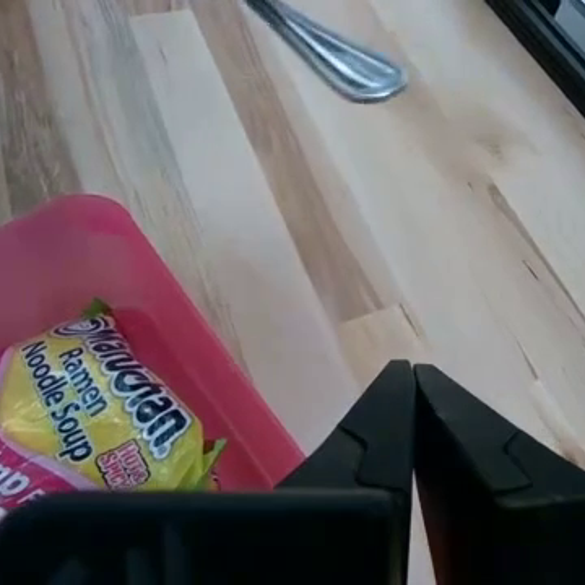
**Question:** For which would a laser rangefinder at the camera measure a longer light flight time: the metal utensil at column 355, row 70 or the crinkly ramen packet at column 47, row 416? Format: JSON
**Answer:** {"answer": "the metal utensil"}

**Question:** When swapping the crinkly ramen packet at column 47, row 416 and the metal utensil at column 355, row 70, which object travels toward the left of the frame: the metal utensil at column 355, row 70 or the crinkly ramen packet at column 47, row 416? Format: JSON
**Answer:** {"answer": "the metal utensil"}

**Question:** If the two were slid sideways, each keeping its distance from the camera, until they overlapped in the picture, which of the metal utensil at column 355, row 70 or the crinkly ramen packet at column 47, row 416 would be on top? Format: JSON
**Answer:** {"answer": "the crinkly ramen packet"}

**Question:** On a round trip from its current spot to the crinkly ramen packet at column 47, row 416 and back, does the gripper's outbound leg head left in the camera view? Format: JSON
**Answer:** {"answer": "yes"}

